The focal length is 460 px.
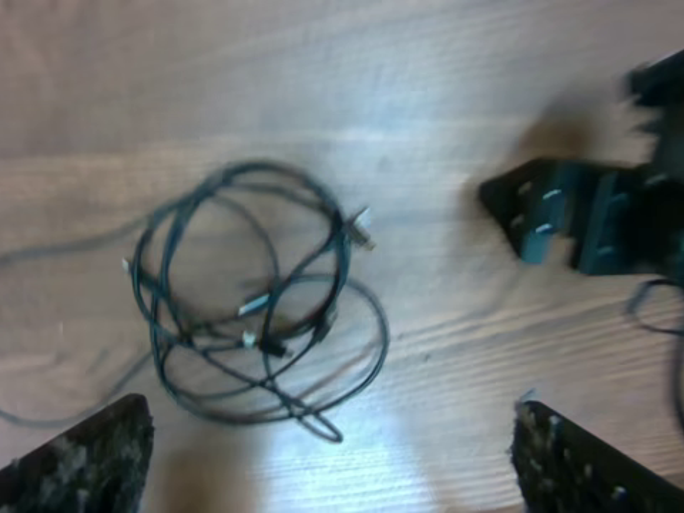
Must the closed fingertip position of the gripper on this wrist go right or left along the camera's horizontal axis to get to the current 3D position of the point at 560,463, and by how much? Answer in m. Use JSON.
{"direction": "right", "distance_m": 0.039}

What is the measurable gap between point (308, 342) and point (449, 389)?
0.134m

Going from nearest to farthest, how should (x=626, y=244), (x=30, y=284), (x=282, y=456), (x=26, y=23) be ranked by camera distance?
1. (x=626, y=244)
2. (x=26, y=23)
3. (x=30, y=284)
4. (x=282, y=456)

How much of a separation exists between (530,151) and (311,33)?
200 millimetres

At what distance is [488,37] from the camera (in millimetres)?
365

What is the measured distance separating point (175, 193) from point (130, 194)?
0.036m

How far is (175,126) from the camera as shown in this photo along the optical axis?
362 millimetres

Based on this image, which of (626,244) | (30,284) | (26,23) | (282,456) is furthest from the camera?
(282,456)

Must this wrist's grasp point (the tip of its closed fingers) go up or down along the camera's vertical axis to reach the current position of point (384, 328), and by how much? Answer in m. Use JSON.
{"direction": "down", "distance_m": 0.028}

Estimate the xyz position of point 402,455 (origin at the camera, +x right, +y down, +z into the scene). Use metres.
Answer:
(0.055, 0.182, 0.422)

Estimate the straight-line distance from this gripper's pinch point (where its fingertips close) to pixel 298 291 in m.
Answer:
0.297

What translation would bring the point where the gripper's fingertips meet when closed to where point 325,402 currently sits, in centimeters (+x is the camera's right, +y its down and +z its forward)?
(-1.3, 9.5, 31.4)

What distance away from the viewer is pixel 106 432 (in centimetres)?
8.0

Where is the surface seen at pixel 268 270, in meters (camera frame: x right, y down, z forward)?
(-0.061, 0.011, 0.386)

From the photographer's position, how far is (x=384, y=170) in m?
0.377

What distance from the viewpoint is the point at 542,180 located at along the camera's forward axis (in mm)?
274

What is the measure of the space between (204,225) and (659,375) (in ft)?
1.405

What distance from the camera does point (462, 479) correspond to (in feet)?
1.412

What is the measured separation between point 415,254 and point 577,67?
19.9 cm

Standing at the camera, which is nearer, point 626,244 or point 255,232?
point 626,244

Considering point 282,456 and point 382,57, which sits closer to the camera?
point 382,57

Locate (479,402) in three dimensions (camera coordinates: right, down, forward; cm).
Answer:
(12.4, 13.2, 41.8)

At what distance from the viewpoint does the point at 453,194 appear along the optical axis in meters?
0.384

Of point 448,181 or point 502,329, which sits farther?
point 502,329

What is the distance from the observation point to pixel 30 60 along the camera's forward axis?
347 millimetres

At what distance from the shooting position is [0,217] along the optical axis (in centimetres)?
36.5

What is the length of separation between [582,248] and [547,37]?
195mm
